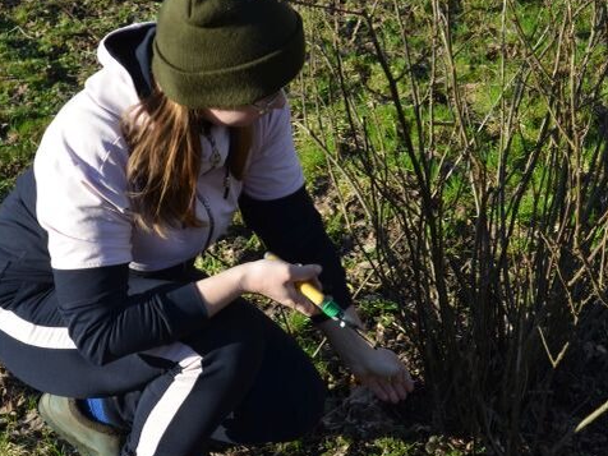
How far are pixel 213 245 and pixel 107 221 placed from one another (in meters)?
1.39

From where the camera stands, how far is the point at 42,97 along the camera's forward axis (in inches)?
186

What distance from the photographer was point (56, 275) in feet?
8.11

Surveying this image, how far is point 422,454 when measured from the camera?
119 inches

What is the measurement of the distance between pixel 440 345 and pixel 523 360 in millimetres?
240

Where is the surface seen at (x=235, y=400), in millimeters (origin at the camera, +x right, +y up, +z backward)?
(-155, -391, -2630)

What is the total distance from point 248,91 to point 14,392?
1483 millimetres

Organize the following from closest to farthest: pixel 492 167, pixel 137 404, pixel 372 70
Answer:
pixel 137 404
pixel 492 167
pixel 372 70

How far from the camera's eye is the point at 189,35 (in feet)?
7.22

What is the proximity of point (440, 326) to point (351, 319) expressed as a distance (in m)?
0.33

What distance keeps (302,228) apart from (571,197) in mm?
683

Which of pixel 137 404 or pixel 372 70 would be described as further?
pixel 372 70

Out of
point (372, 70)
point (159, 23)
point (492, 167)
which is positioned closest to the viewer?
point (159, 23)

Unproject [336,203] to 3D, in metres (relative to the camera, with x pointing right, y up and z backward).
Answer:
(0.11, 0.08, -3.97)

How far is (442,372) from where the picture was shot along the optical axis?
2.94m

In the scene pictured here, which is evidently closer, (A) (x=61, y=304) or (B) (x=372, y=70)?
(A) (x=61, y=304)

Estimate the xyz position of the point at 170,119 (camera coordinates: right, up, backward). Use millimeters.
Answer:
(-276, 224, -2380)

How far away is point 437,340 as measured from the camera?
2.92 m

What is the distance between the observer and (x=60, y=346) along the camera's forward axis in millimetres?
2674

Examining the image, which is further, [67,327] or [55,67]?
[55,67]

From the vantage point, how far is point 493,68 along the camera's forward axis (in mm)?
4505

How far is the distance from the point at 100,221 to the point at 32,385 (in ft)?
1.98

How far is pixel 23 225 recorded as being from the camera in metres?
2.73
